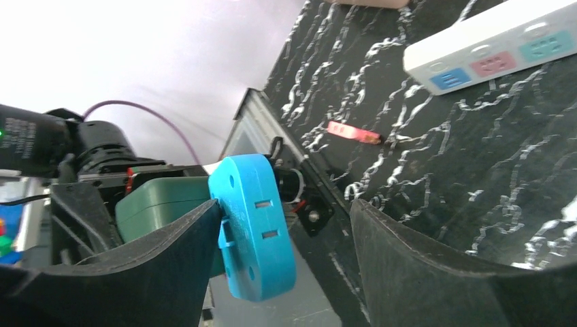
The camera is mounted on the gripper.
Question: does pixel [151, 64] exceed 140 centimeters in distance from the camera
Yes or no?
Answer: No

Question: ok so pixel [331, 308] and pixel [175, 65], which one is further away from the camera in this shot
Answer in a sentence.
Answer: Pixel [175, 65] lies farther out.

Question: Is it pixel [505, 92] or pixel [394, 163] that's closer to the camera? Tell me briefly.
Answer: Pixel [505, 92], by the look of it.

